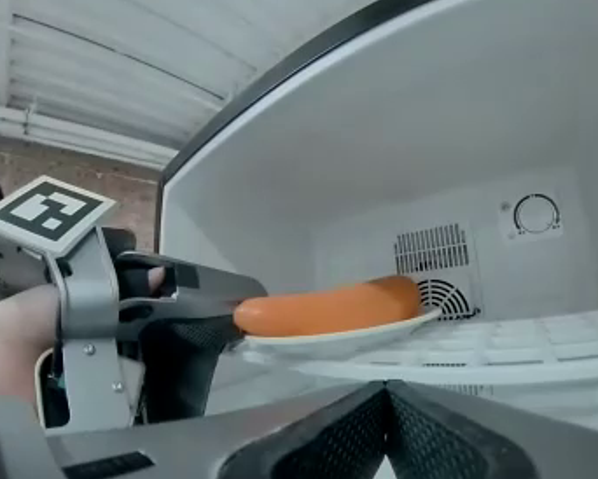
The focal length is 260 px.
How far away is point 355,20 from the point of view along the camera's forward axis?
11.0 centimetres

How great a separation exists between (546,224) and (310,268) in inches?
11.82

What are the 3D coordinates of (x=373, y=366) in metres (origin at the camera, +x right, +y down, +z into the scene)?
(0.036, 0.068, 0.127)

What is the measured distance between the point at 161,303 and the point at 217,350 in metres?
0.06

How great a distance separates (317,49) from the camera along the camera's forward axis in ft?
0.41

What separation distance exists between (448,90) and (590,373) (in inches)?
6.07

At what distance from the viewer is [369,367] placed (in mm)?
127

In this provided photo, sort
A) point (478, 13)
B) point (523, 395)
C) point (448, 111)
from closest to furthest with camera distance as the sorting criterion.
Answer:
point (478, 13) → point (448, 111) → point (523, 395)

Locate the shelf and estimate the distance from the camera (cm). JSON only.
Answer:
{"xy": [574, 343], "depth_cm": 7.3}

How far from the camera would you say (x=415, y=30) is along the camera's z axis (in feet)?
0.30

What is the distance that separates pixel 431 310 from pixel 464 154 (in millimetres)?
169

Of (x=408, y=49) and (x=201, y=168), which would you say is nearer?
(x=408, y=49)

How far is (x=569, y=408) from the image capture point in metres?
0.14

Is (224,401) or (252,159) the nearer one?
(252,159)

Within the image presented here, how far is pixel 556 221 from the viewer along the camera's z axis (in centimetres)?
16.9

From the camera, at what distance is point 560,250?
0.540 feet

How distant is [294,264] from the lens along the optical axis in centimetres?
36.2

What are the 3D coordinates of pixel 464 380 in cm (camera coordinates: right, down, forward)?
(6.6, 6.1, 8.7)

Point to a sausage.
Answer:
[329,308]
